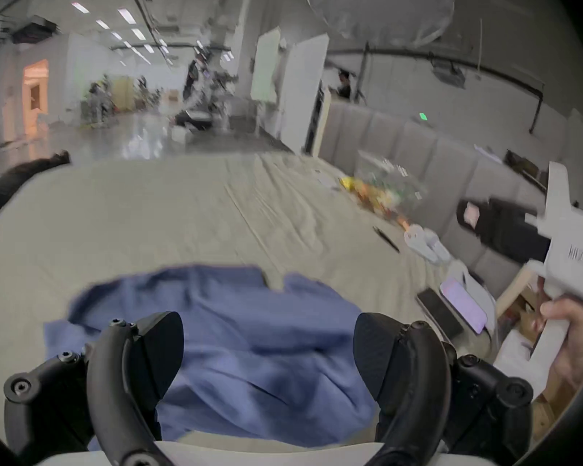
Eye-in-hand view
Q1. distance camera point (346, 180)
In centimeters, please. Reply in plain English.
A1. Around 83.0 cm.

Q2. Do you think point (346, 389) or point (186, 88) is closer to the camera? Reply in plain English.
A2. The nearer one is point (346, 389).

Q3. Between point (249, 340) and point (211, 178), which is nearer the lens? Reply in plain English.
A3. Point (249, 340) is closest.

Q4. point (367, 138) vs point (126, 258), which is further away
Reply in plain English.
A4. Point (367, 138), it's more distant.

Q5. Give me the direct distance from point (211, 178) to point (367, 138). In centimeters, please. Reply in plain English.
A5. I get 67.8 cm.

